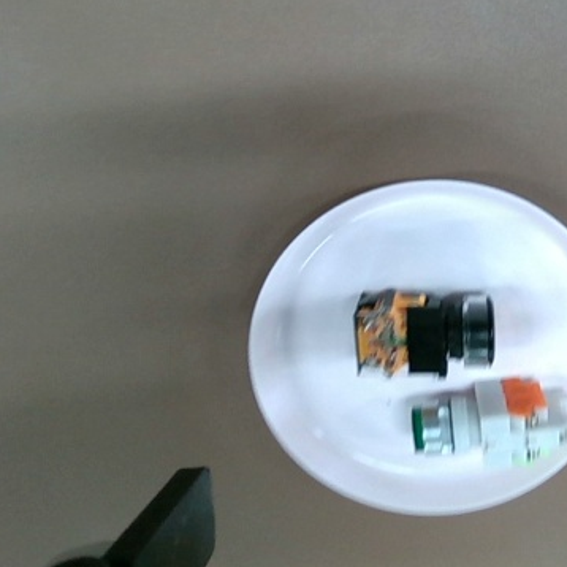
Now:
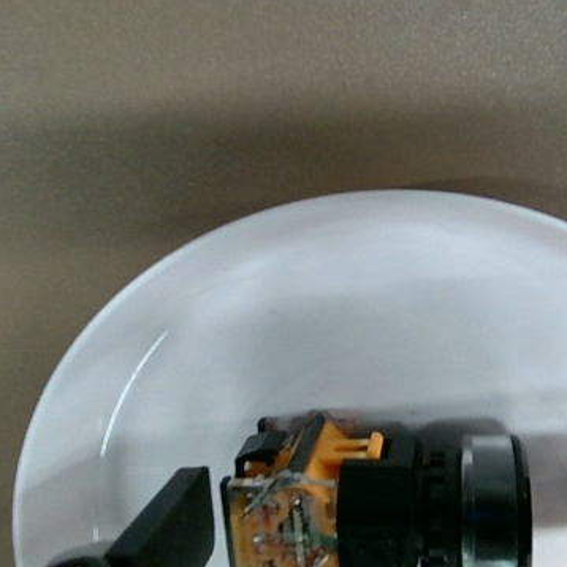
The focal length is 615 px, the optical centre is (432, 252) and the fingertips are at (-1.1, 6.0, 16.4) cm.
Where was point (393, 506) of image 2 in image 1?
[432, 323]
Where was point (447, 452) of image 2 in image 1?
[455, 303]
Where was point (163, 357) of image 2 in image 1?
[317, 261]
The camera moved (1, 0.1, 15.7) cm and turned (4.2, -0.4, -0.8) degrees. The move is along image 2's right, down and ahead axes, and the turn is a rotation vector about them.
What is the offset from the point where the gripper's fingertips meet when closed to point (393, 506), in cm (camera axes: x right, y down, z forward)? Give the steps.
Match in image 1: (432, 323)
Lens distortion: small
Without the rotation = (432, 323) rotated by (-4.2, 0.4, 0.8) degrees = (435, 369)
Shift in y = 369 − 506 = -137 px
Pixels from centre = 369 − 252 = 117 px
Depth = (focal length × move down − pixels from centre × move ahead) / shift = (615 × 0.1 − 117 × 15.7) / (-137) = (61.5 − 1836.9) / (-137) = -1775.4 / (-137) = 13.0 cm
Right of the camera = (x − centre x) × depth / focal length = (393 − 432) × 13.0 / 615 = -0.8 cm
Down from the camera = (y − centre y) × depth / focal length = (506 − 252) × 13.0 / 615 = 5.4 cm
From the fingertips = (right, down, depth) − fingertips = (-0.8, 5.4, 13.0) − (-1.1, 6.0, 16.4) = (0.3, -0.6, -3.4) cm
Between the fingers? maybe
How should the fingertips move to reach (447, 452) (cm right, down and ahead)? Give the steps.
Match in image 1: (455, 303)
Lens distortion: small
Without the rotation = (455, 303) rotated by (-4.2, 0.4, 0.8) degrees = (458, 349)
Shift in y = 349 − 452 = -103 px
Pixels from centre = 349 − 252 = 97 px
Depth = (focal length × move down − pixels from centre × move ahead) / shift = (615 × 0.1 − 97 × 15.7) / (-103) = (61.5 − 1522.9) / (-103) = -1461.4 / (-103) = 14.2 cm
Right of the camera = (x − centre x) × depth / focal length = (447 − 432) × 14.2 / 615 = 0.3 cm
Down from the camera = (y − centre y) × depth / focal length = (452 − 252) × 14.2 / 615 = 4.6 cm
From the fingertips = (right, down, depth) − fingertips = (0.3, 4.6, 14.2) − (-1.1, 6.0, 16.4) = (1.4, -1.4, -2.2) cm
Between the fingers? maybe
